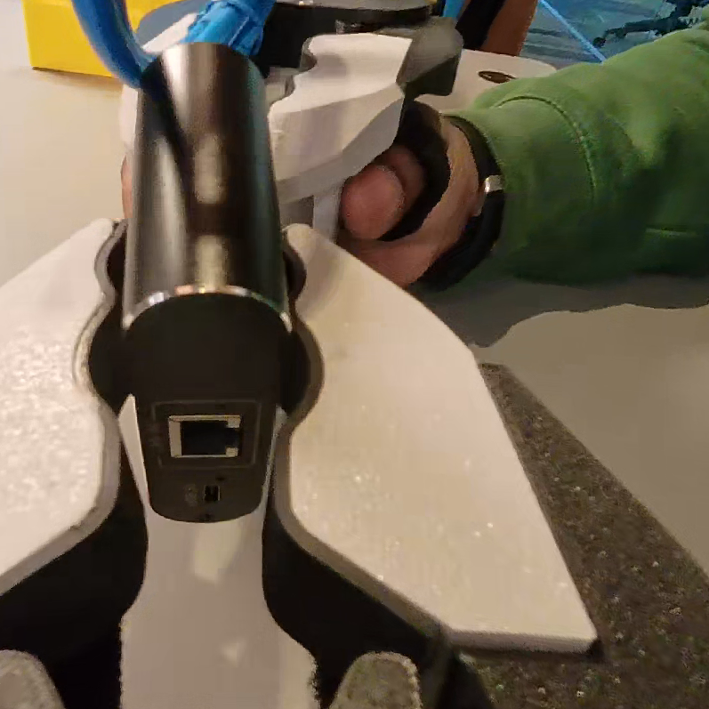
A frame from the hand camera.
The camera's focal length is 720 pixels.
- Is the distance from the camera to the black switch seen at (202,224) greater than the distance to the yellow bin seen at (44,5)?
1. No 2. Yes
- 1
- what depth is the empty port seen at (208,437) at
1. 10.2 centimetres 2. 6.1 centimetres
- 1
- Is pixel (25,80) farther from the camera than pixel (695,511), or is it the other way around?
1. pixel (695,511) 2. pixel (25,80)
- 2
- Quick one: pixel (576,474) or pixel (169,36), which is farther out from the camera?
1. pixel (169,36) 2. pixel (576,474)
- 1
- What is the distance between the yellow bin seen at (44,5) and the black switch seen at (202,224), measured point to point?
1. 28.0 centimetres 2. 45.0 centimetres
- 2
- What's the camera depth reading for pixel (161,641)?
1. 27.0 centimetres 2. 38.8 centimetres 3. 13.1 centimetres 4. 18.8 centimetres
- 4
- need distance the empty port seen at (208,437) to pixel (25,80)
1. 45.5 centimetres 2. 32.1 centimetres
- 1
